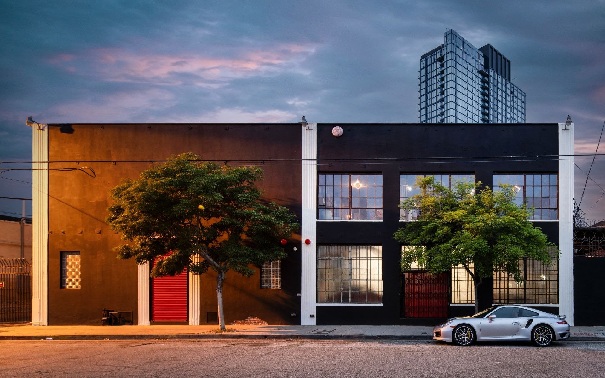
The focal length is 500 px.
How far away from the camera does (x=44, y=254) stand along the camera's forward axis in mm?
21438

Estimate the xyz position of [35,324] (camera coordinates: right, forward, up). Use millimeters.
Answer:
(-11222, 20984, -5707)

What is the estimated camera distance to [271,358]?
13.1m

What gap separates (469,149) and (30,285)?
2019 centimetres

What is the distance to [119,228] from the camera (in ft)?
58.0

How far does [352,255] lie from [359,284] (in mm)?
1209

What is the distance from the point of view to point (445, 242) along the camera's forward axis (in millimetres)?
18672

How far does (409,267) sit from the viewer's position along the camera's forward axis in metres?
20.0

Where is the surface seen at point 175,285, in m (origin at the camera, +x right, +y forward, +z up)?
(-5.36, 21.09, -4.07)

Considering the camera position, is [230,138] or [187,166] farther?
[230,138]

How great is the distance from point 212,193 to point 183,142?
527cm

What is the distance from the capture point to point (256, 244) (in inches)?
794

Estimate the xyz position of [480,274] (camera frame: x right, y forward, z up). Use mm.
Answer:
(6293, 17656, -3010)

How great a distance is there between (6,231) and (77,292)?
1073 cm

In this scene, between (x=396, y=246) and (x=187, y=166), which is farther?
(x=396, y=246)

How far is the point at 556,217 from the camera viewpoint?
20547 millimetres

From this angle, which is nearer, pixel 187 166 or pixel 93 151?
pixel 187 166

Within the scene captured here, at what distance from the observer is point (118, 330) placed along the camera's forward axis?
1920cm

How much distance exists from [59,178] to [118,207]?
17.3ft

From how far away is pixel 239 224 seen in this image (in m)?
18.0

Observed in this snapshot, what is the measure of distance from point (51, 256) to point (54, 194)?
266 cm
